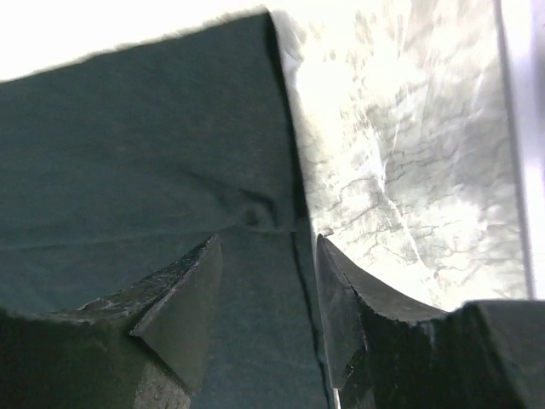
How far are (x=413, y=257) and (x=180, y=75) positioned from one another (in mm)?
152

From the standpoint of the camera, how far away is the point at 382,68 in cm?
15.0

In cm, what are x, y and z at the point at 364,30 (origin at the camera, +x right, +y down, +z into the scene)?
(3.7, -7.6, 14.6)

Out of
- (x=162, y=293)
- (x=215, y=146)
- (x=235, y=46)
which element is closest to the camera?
(x=162, y=293)

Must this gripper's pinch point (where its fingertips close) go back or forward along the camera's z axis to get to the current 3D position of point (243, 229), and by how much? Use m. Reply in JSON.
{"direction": "forward", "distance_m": 0.045}

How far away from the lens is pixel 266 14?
0.151m

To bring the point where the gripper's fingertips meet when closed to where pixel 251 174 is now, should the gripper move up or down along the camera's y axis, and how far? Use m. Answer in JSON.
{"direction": "up", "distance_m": 0.033}

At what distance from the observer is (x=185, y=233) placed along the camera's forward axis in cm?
20.2

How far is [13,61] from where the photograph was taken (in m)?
0.195

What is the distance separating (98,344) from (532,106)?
6.90 inches

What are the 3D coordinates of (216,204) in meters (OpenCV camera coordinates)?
(-0.035, 0.001, 0.186)

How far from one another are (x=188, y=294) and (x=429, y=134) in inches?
5.02

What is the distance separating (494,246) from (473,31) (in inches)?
4.01

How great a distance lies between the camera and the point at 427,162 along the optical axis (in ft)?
0.527

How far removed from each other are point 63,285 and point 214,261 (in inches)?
7.54

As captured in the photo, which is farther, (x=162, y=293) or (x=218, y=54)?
(x=218, y=54)

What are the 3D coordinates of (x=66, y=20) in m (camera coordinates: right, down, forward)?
(-0.114, -0.098, 0.178)

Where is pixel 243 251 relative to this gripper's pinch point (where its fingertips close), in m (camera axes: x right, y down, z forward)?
(-0.016, 0.011, 0.052)

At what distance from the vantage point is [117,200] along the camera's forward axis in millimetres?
204

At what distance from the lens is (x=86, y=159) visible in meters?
0.197

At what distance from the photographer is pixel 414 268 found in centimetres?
18.3

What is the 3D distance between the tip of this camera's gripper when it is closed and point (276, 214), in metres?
0.032

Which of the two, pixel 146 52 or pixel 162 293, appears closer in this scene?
pixel 162 293

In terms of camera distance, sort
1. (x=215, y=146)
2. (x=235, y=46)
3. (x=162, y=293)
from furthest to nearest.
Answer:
(x=215, y=146) > (x=235, y=46) > (x=162, y=293)

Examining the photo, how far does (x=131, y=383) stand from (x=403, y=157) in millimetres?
144

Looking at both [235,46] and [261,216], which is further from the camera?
[261,216]

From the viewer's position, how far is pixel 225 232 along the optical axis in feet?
0.652
